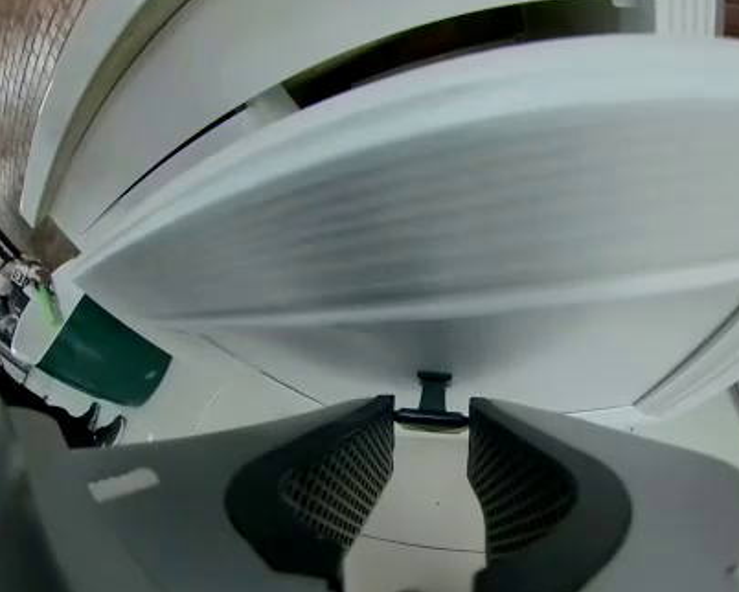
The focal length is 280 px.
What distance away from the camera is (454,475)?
17.35 inches

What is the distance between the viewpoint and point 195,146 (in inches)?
9.17

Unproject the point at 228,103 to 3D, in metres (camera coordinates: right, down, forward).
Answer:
(-0.123, -0.150, 0.194)

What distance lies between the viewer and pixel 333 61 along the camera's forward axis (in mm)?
166

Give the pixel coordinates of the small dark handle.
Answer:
(431, 401)

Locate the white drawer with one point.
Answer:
[513,227]

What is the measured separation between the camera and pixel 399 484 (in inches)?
18.13

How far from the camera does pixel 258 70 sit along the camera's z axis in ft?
0.55

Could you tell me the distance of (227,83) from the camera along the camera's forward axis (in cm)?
18.1

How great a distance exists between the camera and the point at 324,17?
12.9cm

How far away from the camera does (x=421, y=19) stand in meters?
0.12
